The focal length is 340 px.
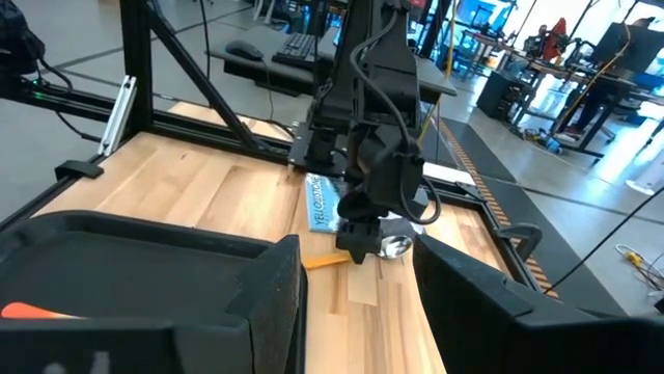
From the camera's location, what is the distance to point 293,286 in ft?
0.286

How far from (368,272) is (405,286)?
2.30 inches

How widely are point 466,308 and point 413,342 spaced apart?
39.5cm

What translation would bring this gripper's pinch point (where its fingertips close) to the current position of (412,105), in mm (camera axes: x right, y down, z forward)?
(87, -118, 285)

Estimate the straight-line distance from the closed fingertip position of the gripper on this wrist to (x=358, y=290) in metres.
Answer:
0.391

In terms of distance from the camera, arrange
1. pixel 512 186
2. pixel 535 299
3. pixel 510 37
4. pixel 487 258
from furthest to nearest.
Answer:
pixel 510 37
pixel 512 186
pixel 487 258
pixel 535 299

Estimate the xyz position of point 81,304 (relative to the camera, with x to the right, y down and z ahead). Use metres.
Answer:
(-0.264, 0.122, 0.354)

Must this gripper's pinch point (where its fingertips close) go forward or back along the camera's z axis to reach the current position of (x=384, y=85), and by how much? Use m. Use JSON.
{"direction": "forward", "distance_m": 0.279}

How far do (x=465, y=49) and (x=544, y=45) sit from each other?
1069 mm

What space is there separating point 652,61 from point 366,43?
461.7 centimetres

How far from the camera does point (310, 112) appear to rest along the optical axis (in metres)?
0.644

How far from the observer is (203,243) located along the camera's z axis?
1.514 ft

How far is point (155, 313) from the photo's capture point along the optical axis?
36.9 cm

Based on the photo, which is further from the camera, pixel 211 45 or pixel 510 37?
pixel 510 37

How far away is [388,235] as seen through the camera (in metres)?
0.585

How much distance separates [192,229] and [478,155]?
11.413 feet

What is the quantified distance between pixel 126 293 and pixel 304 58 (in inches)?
36.07

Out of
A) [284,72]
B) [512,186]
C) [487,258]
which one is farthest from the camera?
[512,186]

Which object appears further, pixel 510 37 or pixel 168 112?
pixel 510 37

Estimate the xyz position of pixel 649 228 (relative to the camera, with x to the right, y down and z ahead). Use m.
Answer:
(2.936, 0.348, 3.043)

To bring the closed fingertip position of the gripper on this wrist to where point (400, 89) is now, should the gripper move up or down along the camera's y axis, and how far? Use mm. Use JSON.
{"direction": "up", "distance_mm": 135}

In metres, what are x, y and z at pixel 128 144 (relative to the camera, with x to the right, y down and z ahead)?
(-0.373, -0.083, 0.619)

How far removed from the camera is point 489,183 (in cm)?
293.9

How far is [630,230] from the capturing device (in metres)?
2.922

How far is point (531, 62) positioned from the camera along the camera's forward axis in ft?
13.273

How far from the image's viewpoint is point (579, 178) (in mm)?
3621
